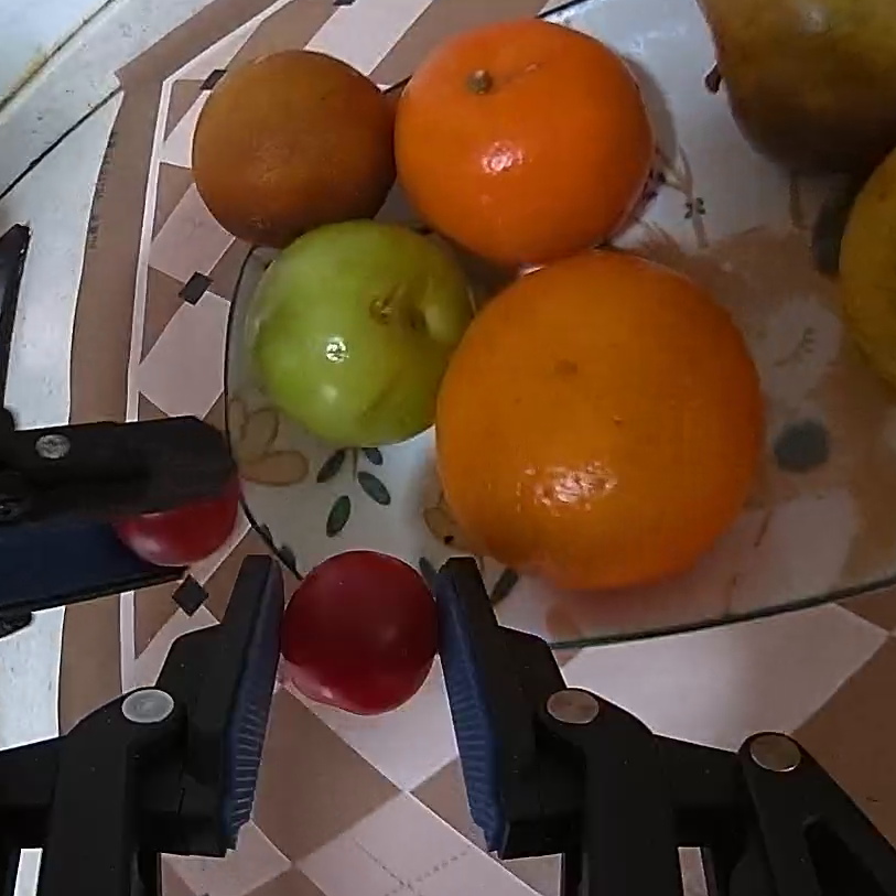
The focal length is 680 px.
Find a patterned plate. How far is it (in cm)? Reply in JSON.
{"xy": [866, 497], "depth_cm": 10.8}
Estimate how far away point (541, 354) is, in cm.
11.0
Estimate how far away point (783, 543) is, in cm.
11.6
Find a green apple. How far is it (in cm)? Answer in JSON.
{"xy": [358, 317], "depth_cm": 13.7}
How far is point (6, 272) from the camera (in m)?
0.388
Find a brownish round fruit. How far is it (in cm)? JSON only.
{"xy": [291, 149], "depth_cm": 15.3}
